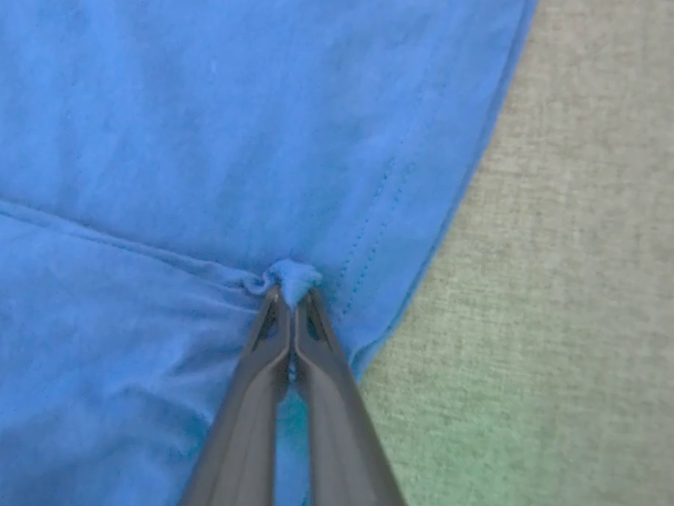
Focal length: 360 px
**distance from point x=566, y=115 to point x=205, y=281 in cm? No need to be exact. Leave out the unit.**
10

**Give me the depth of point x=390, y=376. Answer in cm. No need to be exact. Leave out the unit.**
9

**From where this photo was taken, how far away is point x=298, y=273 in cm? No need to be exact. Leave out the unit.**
9

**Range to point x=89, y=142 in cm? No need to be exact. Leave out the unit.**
9

